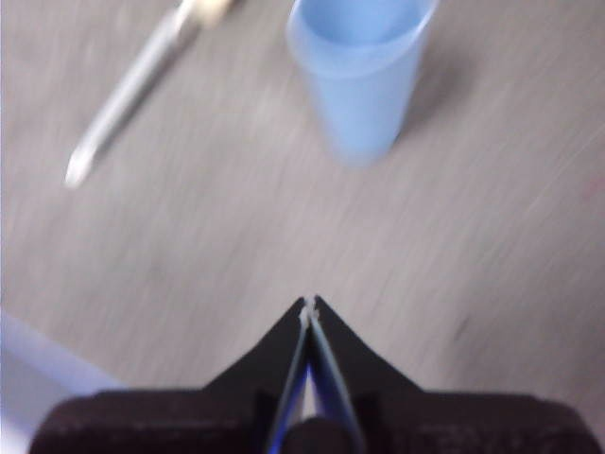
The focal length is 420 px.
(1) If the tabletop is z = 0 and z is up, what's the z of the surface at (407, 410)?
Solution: 23.3 cm
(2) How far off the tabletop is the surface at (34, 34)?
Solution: 0.0 cm
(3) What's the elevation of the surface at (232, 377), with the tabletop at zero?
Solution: 20.8 cm
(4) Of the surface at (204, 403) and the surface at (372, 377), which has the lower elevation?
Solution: the surface at (372, 377)
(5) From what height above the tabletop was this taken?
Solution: 28.4 cm
